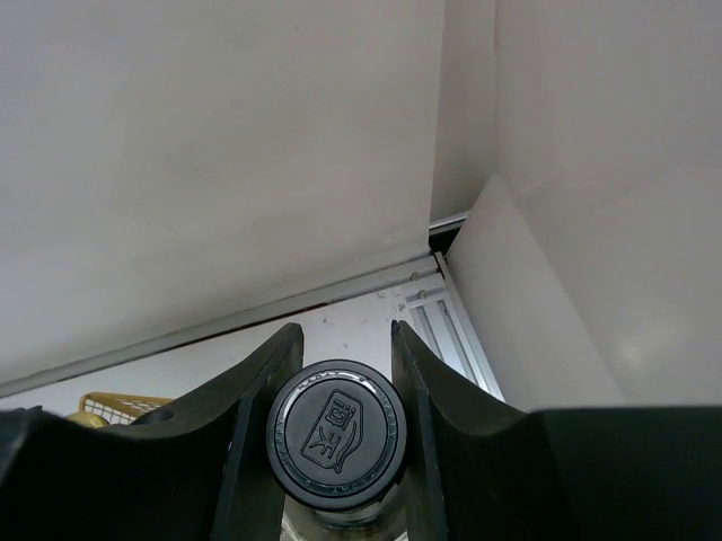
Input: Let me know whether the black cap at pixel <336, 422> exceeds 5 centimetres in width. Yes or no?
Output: No
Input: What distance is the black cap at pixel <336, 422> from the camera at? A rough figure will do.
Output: Somewhere near 10 centimetres.
